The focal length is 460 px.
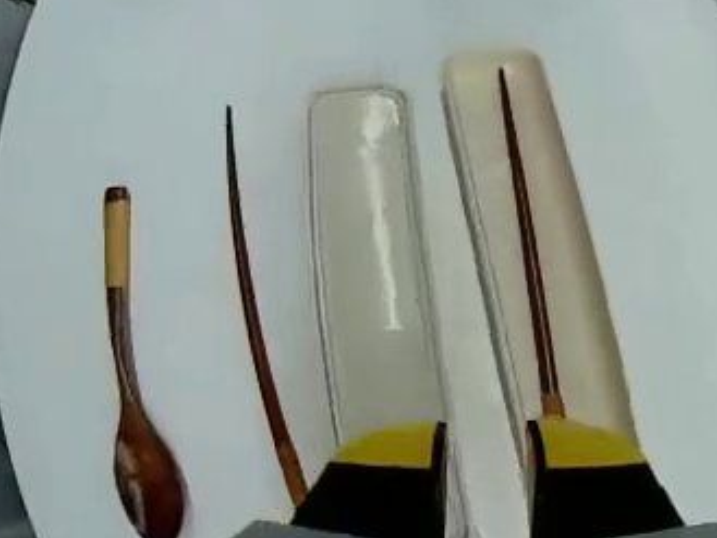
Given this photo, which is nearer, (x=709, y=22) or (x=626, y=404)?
(x=626, y=404)

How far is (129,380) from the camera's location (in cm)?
21.8

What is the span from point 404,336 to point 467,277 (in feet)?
0.14

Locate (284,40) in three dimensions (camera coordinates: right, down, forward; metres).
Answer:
(-0.051, -0.136, 0.254)

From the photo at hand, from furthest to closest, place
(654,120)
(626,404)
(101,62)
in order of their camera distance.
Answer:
(101,62), (654,120), (626,404)

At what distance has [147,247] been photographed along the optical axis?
0.769ft

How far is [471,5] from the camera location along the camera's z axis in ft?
0.83

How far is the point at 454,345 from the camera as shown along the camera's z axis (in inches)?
8.45

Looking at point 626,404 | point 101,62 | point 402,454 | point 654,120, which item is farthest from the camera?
point 101,62

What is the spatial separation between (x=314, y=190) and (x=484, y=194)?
87 mm

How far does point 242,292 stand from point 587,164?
7.75 inches

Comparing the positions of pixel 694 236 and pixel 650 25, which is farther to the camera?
pixel 650 25

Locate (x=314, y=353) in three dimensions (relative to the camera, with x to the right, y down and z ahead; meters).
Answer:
(-0.022, 0.041, 0.218)

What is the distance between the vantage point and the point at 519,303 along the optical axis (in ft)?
0.69

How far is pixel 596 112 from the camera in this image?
233 mm

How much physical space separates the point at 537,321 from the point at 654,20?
0.24 metres

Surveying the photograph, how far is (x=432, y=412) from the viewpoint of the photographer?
0.687 feet

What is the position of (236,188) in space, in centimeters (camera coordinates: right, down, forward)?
(-6.6, -4.1, 23.7)

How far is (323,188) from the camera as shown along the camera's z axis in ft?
0.76

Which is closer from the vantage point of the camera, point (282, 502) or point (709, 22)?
point (282, 502)

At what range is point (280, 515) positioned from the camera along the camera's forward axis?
0.675 ft

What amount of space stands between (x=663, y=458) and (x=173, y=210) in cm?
29.9

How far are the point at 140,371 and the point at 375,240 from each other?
14.5 centimetres
